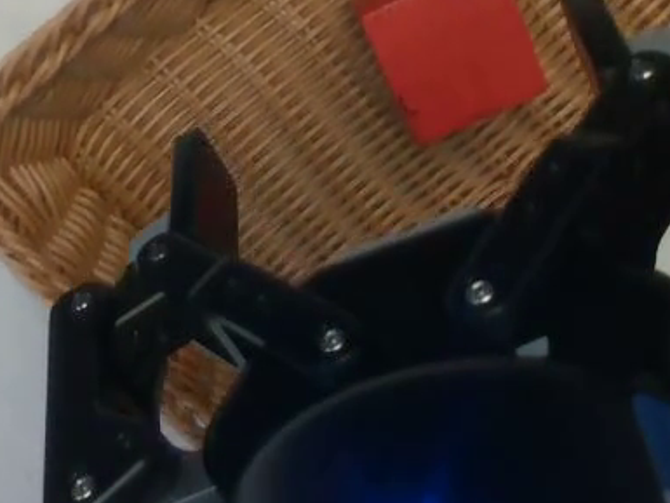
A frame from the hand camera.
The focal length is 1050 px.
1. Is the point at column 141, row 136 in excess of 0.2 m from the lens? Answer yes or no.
Yes
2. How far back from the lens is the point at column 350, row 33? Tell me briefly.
0.409 m from the camera.
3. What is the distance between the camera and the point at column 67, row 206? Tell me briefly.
Close to 0.406 m.
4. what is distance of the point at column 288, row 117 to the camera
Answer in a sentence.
It's about 0.418 m away.
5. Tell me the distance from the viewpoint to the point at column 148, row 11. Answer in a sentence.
It's roughly 0.372 m from the lens.
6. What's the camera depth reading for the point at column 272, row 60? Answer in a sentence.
It's 0.411 m away.
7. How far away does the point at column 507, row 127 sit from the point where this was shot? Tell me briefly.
Somewhere near 0.426 m.
